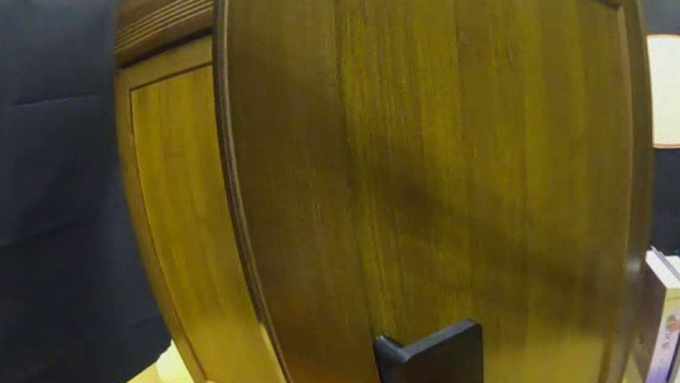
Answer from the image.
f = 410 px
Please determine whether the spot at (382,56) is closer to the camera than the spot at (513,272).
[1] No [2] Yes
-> [2] Yes
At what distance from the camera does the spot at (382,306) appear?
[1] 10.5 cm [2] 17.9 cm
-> [1] 10.5 cm
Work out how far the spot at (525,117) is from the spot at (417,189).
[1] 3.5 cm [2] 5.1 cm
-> [2] 5.1 cm
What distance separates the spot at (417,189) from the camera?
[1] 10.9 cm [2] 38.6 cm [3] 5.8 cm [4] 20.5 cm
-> [1] 10.9 cm
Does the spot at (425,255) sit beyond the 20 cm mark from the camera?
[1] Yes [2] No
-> [2] No
